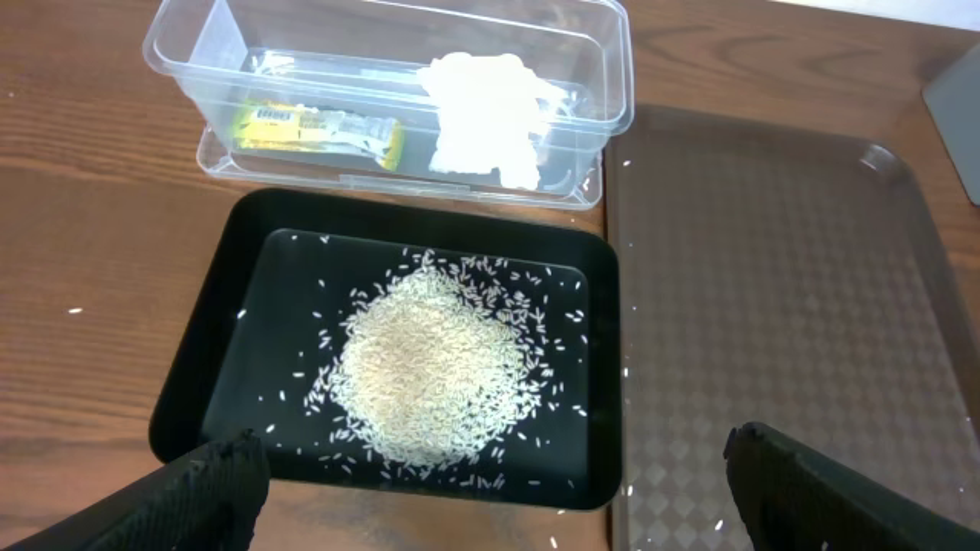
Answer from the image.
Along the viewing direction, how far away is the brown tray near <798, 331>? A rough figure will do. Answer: 39 centimeters.
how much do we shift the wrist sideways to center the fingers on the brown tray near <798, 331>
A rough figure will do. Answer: Right 24 centimeters.
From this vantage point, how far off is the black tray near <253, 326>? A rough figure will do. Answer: 34 centimeters.
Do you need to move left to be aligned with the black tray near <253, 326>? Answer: Yes.
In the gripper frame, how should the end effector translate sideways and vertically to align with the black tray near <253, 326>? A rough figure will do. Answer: Left 17 centimeters, down 11 centimeters.
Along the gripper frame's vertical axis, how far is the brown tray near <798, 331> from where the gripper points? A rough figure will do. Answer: Down 14 centimeters.
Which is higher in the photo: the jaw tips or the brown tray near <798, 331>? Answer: The brown tray near <798, 331>.
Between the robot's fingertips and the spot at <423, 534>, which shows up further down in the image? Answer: The spot at <423, 534>.
